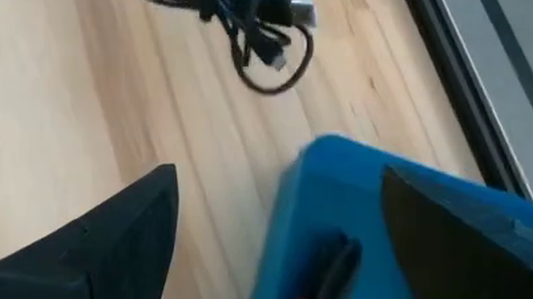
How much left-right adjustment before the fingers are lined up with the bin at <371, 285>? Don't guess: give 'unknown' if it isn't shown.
8.0 centimeters right.

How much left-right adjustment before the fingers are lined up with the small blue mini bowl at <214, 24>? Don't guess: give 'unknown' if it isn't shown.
unknown

